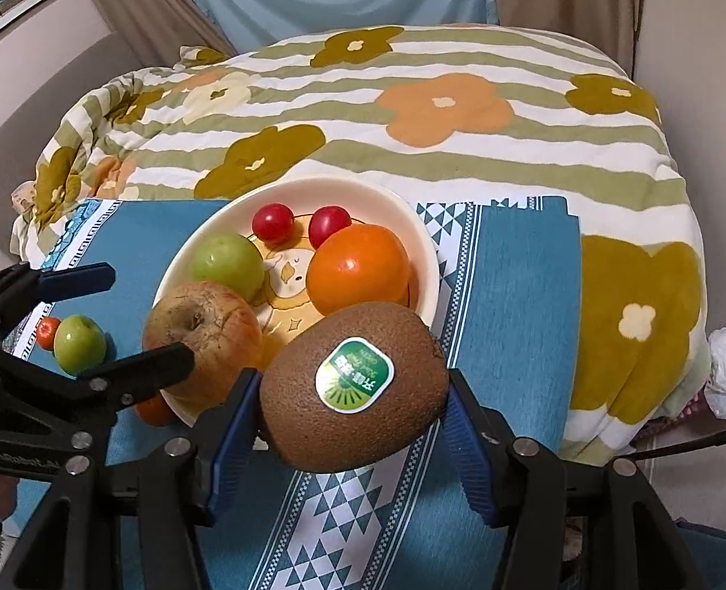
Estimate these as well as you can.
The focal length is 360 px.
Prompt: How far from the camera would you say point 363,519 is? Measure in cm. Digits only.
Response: 16.6

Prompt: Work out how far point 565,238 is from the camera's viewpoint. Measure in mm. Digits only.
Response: 218

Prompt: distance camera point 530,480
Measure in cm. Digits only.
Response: 6.3

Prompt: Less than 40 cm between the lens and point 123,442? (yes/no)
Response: yes

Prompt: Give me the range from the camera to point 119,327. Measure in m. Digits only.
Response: 0.281

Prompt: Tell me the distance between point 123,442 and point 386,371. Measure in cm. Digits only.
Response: 24.6

